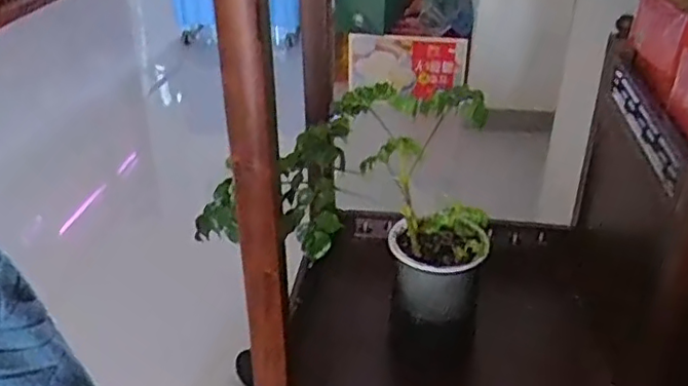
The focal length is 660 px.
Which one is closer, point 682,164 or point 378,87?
point 682,164

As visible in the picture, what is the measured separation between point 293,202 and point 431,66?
2015mm

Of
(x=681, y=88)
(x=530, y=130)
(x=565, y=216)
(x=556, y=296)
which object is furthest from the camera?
(x=530, y=130)

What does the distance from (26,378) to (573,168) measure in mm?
1342

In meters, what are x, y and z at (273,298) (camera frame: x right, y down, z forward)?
(-0.064, 0.096, 0.601)

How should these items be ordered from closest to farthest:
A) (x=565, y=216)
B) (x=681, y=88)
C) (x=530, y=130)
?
1. (x=681, y=88)
2. (x=565, y=216)
3. (x=530, y=130)

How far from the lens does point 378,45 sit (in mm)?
2496

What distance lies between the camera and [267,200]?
1.764ft

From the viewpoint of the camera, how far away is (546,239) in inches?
35.86

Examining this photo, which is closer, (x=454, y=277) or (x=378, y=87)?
(x=454, y=277)

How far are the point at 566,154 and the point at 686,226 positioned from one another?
3.316ft

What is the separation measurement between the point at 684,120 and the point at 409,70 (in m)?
2.046

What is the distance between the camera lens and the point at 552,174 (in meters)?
1.577

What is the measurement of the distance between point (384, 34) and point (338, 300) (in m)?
1.746

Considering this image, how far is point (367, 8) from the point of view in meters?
2.311

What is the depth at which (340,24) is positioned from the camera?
8.015ft

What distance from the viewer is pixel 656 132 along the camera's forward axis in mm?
591

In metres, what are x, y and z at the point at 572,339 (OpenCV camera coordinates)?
(0.283, 0.181, 0.807)

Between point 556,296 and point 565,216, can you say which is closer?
point 556,296

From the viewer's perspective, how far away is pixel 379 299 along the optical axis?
3.007 feet

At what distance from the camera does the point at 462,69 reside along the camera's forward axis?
103.11 inches

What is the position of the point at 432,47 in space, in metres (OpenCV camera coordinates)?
(0.351, -0.574, 2.569)
